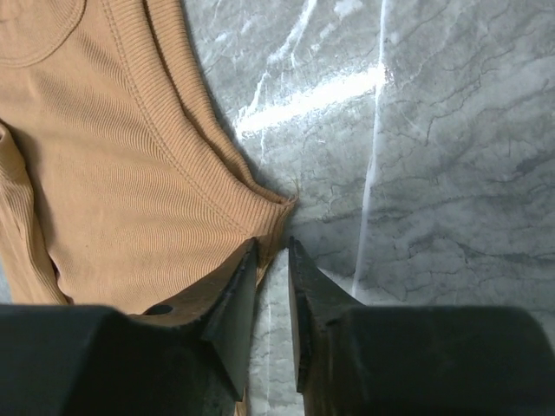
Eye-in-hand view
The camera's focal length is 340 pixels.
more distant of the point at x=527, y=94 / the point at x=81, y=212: The point at x=81, y=212.
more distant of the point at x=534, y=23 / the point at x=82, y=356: The point at x=534, y=23.
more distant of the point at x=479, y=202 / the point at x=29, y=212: The point at x=29, y=212.
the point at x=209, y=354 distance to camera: 0.07 m.
